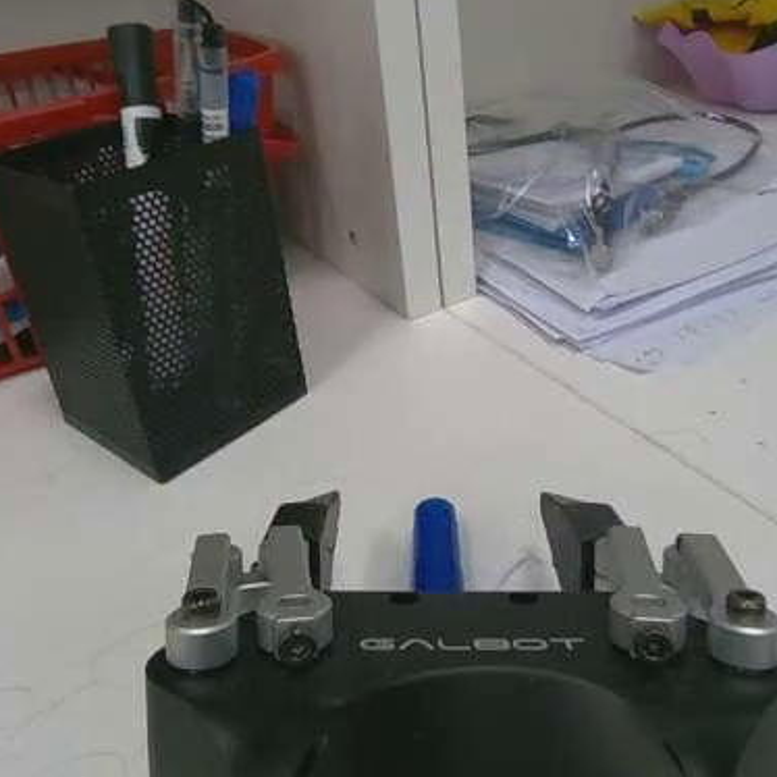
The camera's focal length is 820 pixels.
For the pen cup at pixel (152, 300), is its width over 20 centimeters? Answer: No
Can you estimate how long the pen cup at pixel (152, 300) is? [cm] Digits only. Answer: 13.1
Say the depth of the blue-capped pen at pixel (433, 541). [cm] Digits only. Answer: 22.7
